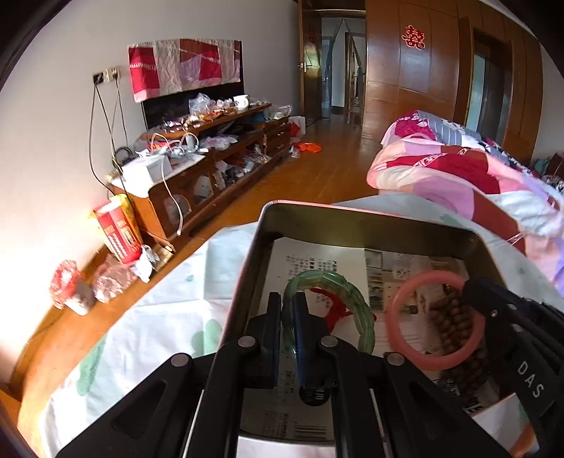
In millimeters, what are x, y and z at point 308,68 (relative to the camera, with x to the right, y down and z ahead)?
(346, -2421, 2274)

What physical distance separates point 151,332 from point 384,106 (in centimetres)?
301.2

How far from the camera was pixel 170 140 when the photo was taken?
0.937 meters

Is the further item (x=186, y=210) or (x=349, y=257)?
(x=186, y=210)

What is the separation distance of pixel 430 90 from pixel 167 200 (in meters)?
2.918

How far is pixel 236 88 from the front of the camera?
132.4 centimetres

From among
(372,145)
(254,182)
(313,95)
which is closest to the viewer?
(254,182)

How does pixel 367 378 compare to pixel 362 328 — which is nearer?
pixel 367 378

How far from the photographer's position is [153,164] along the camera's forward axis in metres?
0.708

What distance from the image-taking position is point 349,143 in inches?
90.63

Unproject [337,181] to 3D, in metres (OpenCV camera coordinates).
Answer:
(0.411, -0.469, 1.574)

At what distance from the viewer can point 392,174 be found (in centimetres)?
55.4

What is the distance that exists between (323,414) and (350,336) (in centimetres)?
5.3

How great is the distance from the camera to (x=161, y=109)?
35.76 inches

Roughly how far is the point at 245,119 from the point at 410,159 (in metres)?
1.190

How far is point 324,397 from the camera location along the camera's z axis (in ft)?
0.334

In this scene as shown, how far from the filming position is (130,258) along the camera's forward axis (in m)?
0.926

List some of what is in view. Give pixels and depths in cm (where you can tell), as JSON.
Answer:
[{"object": "red cord knot", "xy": [335, 310]}, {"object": "green bead bangle", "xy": [327, 282]}, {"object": "open metal tin", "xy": [317, 215], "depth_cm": 16.2}, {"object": "cluttered wooden TV cabinet", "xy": [211, 169], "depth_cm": 108.5}, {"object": "pink ring bangle", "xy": [423, 285]}]
